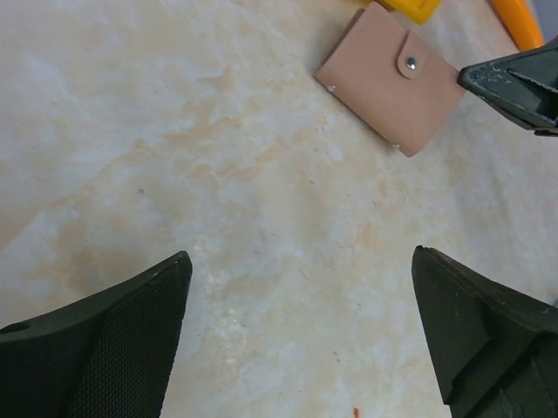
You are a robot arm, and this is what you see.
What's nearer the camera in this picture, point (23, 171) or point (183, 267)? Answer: point (183, 267)
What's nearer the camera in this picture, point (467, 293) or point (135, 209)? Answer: point (467, 293)
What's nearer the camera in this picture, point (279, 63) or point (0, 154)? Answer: point (0, 154)
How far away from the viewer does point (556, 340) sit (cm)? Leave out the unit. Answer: 6.3
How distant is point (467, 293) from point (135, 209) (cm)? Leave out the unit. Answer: 16.4
